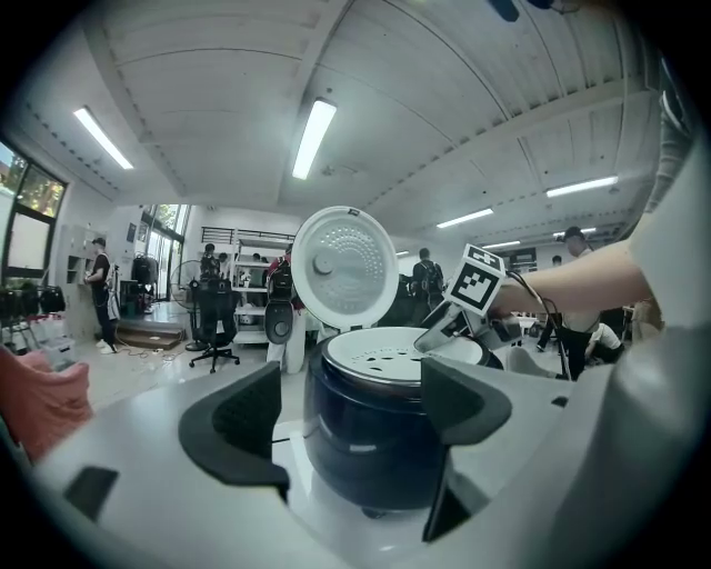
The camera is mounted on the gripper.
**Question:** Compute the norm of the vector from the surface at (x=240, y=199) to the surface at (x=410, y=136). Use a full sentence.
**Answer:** From the surface at (x=240, y=199) to the surface at (x=410, y=136) it is 308cm.

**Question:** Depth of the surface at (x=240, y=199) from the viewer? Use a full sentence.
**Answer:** Measured from the camera, the surface at (x=240, y=199) is 267cm away.

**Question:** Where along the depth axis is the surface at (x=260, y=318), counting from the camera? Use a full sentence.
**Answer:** The depth at the surface at (x=260, y=318) is 300cm.

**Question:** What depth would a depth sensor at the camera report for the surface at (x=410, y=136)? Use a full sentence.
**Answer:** From the lens, the surface at (x=410, y=136) is about 162cm away.

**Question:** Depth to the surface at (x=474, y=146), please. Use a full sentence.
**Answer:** The camera is separated from the surface at (x=474, y=146) by 155cm.

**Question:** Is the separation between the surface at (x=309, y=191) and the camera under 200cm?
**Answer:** no

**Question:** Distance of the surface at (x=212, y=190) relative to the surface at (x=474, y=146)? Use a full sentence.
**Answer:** As the crow flies, the surface at (x=474, y=146) to the surface at (x=212, y=190) is 425cm.

